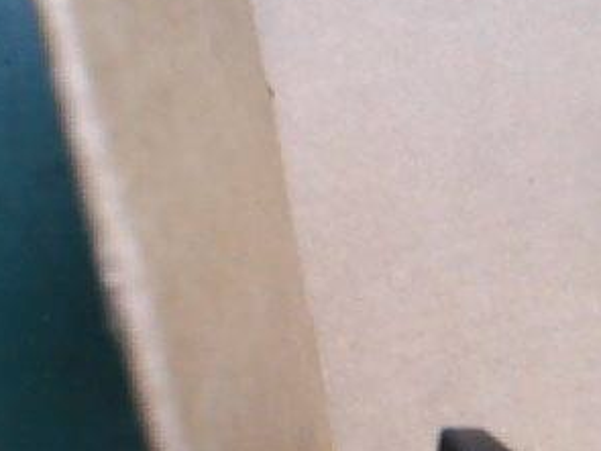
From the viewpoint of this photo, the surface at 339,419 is 19.8 cm away.
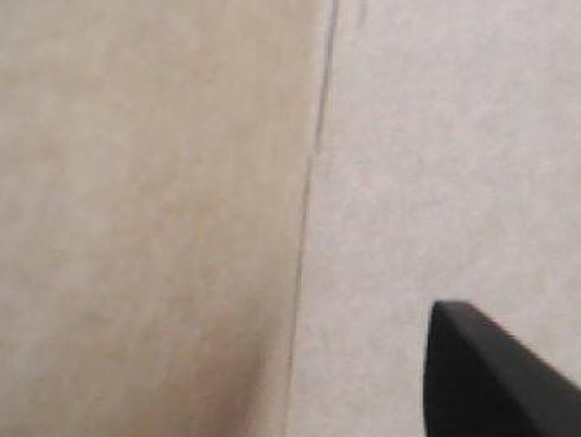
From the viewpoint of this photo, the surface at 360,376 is 18.8 cm away.
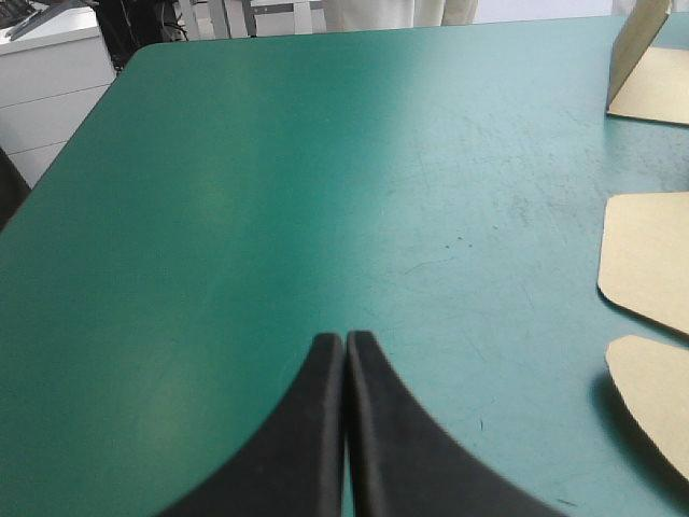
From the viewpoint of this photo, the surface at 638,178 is 43.7 cm away.
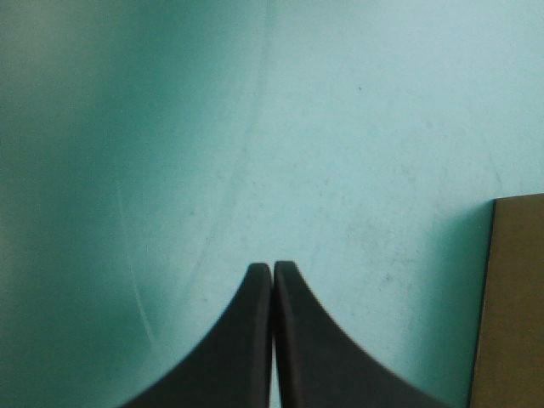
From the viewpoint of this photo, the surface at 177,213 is 25.8 cm away.
